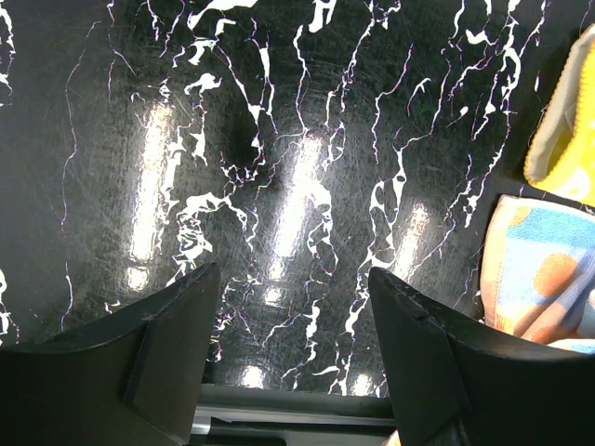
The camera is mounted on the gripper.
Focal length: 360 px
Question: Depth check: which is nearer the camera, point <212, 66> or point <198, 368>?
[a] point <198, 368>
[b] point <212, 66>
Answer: a

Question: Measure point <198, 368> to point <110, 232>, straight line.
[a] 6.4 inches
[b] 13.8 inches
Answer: a

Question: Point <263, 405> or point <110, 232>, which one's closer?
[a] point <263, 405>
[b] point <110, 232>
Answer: b

